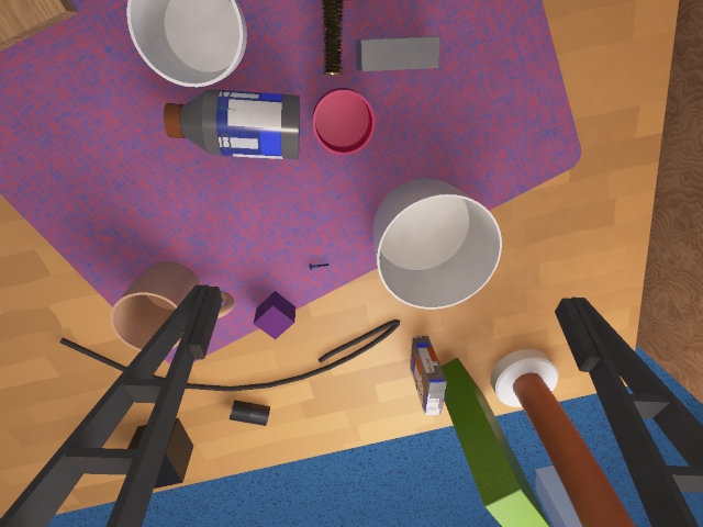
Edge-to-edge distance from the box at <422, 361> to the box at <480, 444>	0.6 inches
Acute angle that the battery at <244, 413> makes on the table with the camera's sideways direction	19 deg
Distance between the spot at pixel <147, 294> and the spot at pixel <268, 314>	5.1 inches
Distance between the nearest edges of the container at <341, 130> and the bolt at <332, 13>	0.5 inches
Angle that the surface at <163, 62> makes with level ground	86 deg
